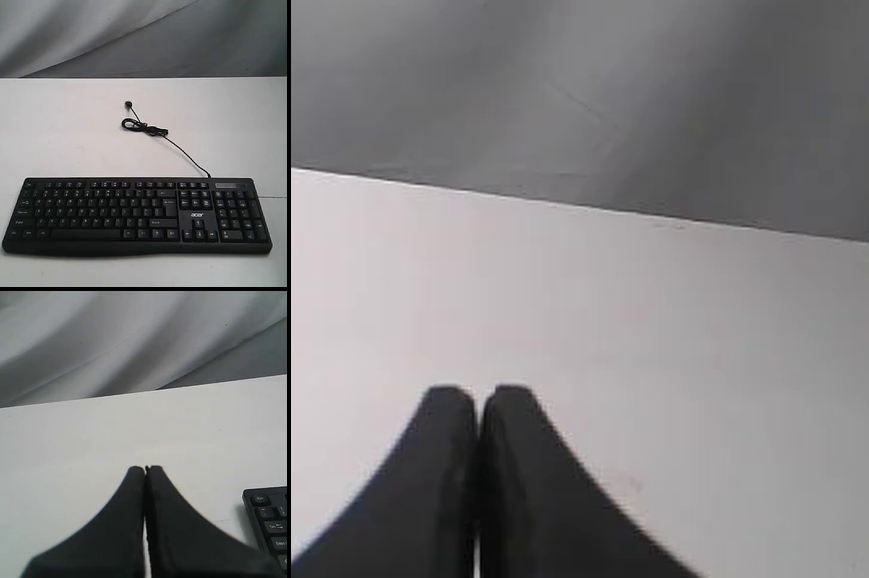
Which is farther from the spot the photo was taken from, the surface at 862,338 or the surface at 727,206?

surface at 727,206

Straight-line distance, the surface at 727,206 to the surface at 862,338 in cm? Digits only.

45.4

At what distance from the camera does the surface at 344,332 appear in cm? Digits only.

50.4

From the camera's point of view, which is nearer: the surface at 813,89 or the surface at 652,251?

surface at 652,251

